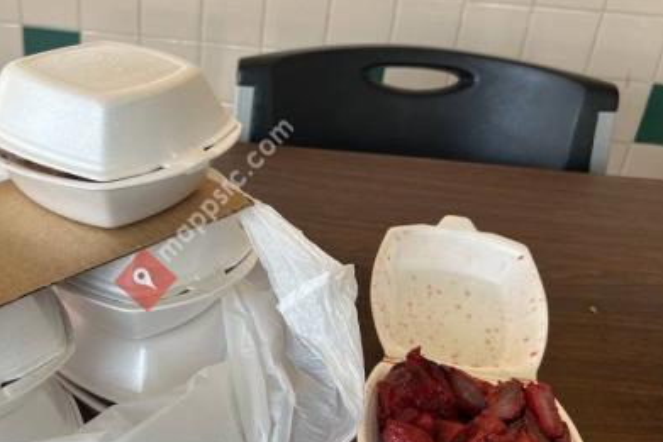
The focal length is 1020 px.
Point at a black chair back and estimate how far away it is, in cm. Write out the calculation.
Position in the image: (428, 117)
Endpoints: (238, 80), (614, 110)
Span in the image = √((614 - 238)² + (110 - 80)²) = 377 px
Real span ≈ 39.0 cm
Depth = focal length × real span / span in the image = 1020 × 39.0 / 377 = 105.5 cm
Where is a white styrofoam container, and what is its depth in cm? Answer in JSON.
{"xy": [470, 336], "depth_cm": 73.7}
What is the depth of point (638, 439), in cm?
63.9
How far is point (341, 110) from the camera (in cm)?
106.5
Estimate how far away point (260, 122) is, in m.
1.04
